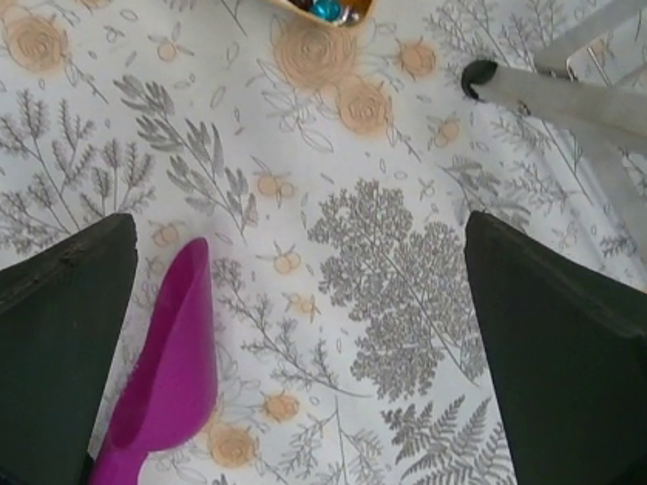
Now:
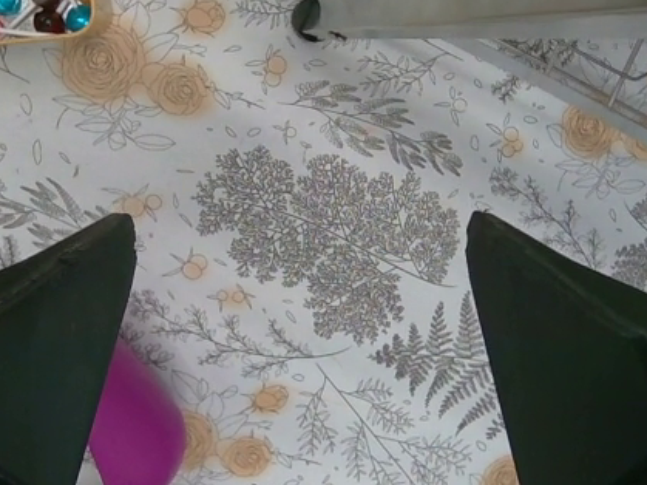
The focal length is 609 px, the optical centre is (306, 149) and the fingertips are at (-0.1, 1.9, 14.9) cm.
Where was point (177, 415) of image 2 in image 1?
[215, 385]
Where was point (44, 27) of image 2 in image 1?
out of view
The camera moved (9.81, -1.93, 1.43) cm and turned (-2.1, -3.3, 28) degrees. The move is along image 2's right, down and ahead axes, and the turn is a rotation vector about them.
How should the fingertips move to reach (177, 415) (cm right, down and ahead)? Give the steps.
Match in image 1: (215, 385)
Lens distortion: small
Without the rotation = (215, 385) rotated by (2.1, 3.3, -28) degrees = (364, 367)
Parallax in x = 364 - 177 = 187 px
Pixels from centre = 364 - 306 = 58 px
Depth = (focal length * move right - pixels from centre * move ahead) / parallax = (609 * 9.81 - 58 * 1.43) / 187 = (5974.29 - 82.94) / 187 = 5891.35 / 187 = 31.5 cm
Right of the camera = (x - centre x) * depth / focal length = (177 - 306) * 31.5 / 609 = -6.7 cm
Down from the camera = (y - centre y) * depth / focal length = (415 - 149) * 31.5 / 609 = 13.8 cm
From the fingertips = (right, down, depth) - fingertips = (-6.7, 13.8, 31.5) - (-0.1, 1.9, 14.9) = (-6.6, 11.9, 16.6) cm
Between the fingers? no
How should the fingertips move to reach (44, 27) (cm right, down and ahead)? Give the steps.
Match in image 1: out of view, so can't triangulate
Depth: about 28.2 cm
Right of the camera: about -12.3 cm
Down from the camera: about -5.7 cm
From the fingertips = (right, down, depth) - fingertips = (-12.3, -5.7, 28.2) - (-0.1, 1.9, 14.9) = (-12.2, -7.6, 13.3) cm
Between the fingers? no
